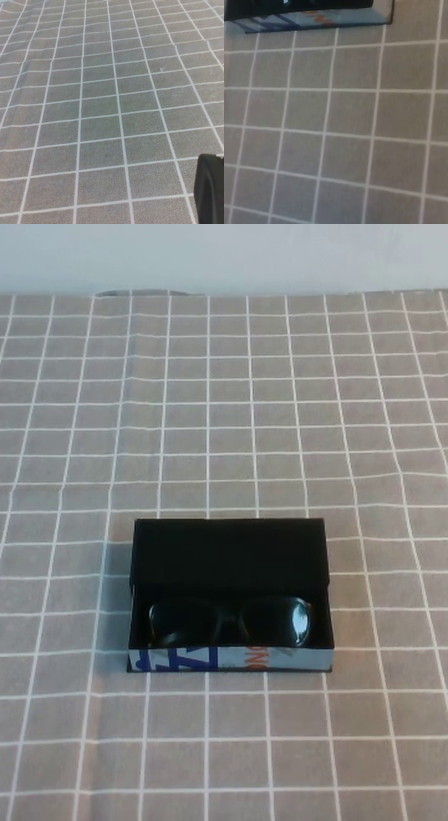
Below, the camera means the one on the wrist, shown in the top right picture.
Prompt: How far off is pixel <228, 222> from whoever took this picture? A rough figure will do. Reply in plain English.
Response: The distance between the lens and pixel <228, 222> is 0.39 m.

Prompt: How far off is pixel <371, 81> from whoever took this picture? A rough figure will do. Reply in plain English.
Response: The distance between the lens and pixel <371, 81> is 0.33 m.

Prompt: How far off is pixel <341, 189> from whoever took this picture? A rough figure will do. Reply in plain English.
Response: The distance between the lens and pixel <341, 189> is 0.34 m.

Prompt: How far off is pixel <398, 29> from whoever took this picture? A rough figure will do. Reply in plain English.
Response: The distance between the lens and pixel <398, 29> is 0.33 m.

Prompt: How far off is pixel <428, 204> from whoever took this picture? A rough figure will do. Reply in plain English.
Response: The distance between the lens and pixel <428, 204> is 0.29 m.

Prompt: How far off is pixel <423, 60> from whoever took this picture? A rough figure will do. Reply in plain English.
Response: The distance between the lens and pixel <423, 60> is 0.31 m.

